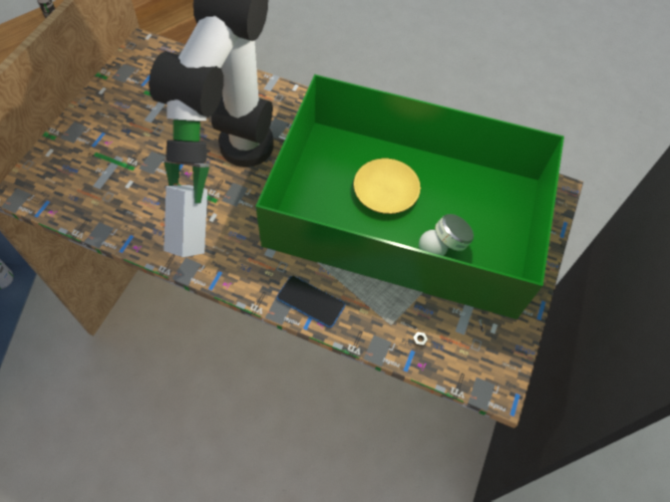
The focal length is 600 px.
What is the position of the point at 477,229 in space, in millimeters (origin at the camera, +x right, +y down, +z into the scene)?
(340, -51, 1441)

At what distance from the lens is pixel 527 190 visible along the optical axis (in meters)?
1.50

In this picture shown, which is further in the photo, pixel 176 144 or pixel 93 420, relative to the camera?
pixel 93 420

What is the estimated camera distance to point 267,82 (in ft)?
5.43

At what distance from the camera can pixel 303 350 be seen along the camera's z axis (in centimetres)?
217.3

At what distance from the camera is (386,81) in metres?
2.84

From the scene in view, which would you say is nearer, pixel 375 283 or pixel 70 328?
pixel 375 283

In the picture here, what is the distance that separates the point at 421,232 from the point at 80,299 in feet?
3.96

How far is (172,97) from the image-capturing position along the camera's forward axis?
1.19 metres

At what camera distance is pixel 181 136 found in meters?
1.22

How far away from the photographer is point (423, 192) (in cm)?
148.8

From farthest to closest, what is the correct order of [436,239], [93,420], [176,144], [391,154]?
[93,420], [391,154], [436,239], [176,144]

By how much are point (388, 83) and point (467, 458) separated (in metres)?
1.71

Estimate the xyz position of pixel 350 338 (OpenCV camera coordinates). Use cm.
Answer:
(3.3, 18.8, 129.6)

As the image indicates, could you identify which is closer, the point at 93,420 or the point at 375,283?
the point at 375,283

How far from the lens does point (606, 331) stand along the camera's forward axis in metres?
1.28

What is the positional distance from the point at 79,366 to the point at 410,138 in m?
1.42

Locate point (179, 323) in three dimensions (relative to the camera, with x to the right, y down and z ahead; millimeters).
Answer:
(-568, 265, 2206)

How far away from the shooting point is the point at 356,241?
4.105 ft

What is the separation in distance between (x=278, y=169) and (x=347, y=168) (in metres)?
0.24

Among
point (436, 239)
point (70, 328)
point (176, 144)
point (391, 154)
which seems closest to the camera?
point (176, 144)

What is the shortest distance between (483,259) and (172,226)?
2.304 feet

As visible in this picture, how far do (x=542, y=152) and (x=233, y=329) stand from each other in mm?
1268
